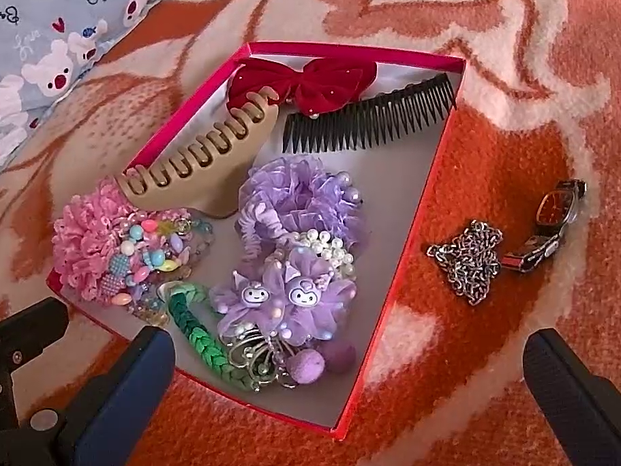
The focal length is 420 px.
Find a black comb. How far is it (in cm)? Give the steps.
Position in the image: (372, 120)
Endpoints: (282, 144), (454, 98)
Size in the image = √((454 - 282)² + (144 - 98)²) = 178 px
Real size ≈ 12.9 cm
Distance = focal length · real size / size in the image = 420 · 12.9 / 178 = 30.4 cm
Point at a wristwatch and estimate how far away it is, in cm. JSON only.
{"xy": [553, 222], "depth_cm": 24.3}
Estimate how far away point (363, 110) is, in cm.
31.4
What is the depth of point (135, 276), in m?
0.23
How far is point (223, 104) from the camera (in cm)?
36.0
